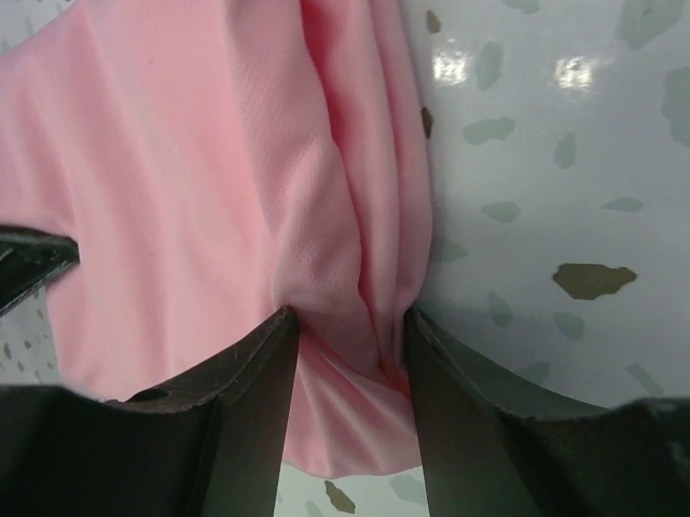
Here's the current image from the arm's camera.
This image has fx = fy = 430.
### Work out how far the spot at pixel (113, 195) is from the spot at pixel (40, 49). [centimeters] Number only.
7.3

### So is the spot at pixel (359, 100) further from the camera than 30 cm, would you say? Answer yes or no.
No.

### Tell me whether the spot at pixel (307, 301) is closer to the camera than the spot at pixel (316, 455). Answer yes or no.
Yes.

